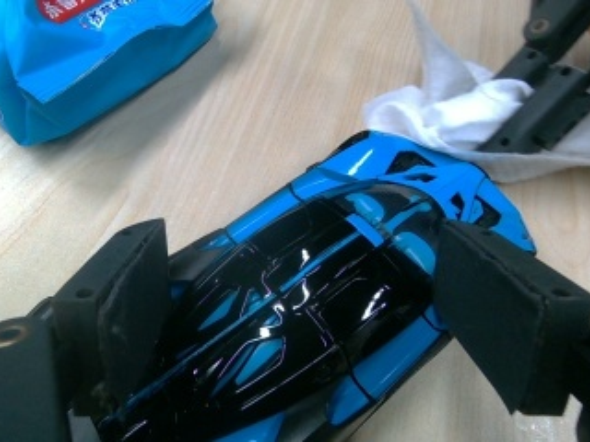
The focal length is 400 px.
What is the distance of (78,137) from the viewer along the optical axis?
0.543 feet

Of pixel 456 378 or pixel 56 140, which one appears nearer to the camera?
pixel 456 378

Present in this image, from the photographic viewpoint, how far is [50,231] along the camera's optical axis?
14.0 centimetres

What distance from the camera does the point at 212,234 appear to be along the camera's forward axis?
4.58 inches

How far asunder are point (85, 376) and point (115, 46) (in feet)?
0.413

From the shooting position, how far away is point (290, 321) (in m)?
0.094

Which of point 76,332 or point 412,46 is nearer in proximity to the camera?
point 76,332

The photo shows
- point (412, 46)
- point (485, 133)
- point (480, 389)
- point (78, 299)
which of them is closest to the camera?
point (78, 299)

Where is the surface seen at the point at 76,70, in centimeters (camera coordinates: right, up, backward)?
(-7.6, 5.2, -13.3)

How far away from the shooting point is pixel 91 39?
141 millimetres

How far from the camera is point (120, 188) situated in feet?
0.500

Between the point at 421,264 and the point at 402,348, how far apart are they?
0.91 inches

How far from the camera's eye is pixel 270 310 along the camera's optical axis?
0.095 metres

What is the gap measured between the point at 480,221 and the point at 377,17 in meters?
0.164

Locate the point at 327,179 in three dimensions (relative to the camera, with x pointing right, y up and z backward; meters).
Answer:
(0.010, 0.013, -0.130)

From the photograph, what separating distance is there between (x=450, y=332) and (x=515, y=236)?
0.112 feet

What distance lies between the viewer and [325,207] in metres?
0.116
